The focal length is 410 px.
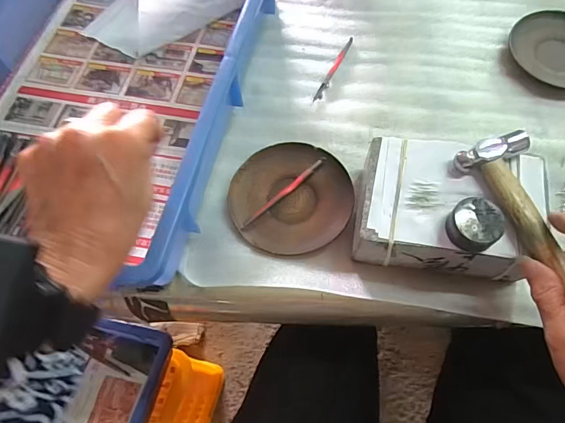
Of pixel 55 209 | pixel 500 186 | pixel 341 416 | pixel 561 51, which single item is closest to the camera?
pixel 55 209

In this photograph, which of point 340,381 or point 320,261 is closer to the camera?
point 320,261

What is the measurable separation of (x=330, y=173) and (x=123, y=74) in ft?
0.871

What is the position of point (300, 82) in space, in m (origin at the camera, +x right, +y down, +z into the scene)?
(0.020, -0.144, 0.454)

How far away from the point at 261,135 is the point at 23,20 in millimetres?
306

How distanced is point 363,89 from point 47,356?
1.234 ft

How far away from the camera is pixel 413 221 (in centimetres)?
31.5

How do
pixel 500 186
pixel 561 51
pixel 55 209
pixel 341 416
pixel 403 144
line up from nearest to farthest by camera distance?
pixel 55 209 < pixel 500 186 < pixel 403 144 < pixel 341 416 < pixel 561 51

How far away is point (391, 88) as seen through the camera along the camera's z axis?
1.455 ft

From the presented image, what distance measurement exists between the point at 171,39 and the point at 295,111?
0.177 meters

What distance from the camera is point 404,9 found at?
501mm

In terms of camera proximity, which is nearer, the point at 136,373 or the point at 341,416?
the point at 341,416

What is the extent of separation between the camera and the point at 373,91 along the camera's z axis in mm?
444

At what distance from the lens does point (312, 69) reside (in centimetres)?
46.3

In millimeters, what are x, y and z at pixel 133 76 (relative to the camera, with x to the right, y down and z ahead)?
(-166, -152, 466)

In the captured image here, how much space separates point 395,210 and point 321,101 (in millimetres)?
175

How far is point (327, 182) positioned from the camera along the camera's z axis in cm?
39.2

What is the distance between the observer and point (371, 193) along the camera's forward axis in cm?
33.0

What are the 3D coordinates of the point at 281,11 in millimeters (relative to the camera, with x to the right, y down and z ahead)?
(-1, -250, 508)

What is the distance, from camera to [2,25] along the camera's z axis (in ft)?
1.482

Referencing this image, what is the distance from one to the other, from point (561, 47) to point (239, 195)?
0.408 metres

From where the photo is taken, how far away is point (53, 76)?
0.475m
